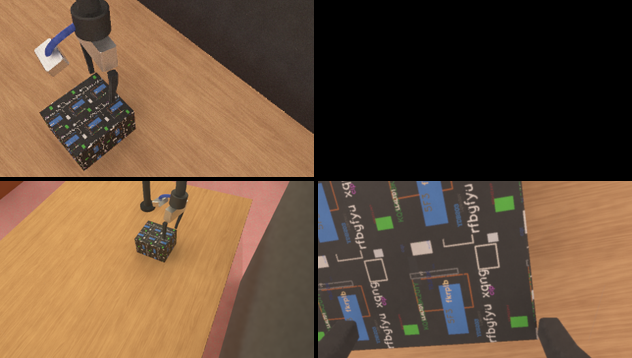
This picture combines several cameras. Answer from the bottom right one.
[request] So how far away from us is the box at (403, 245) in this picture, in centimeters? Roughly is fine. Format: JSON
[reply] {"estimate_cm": 13}
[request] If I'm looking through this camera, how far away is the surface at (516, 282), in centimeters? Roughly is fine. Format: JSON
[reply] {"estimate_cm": 13}
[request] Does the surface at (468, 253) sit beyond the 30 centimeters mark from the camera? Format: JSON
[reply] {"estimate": false}
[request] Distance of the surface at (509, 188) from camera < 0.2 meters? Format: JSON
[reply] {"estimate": true}
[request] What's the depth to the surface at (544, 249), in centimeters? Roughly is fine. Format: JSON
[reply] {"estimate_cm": 22}
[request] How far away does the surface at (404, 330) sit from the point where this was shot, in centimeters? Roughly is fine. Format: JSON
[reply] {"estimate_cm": 15}
